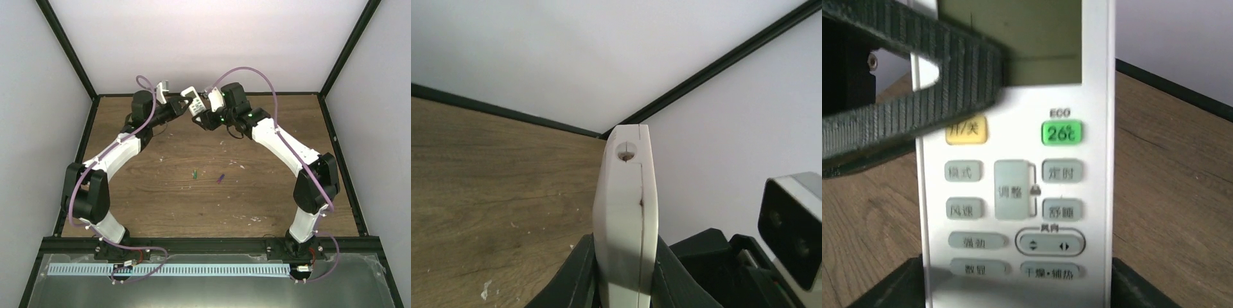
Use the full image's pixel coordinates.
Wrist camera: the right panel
wrist-cam fingertip alignment to the remote control at (1016,216) - 0.1 inches to the left and 1.1 inches up
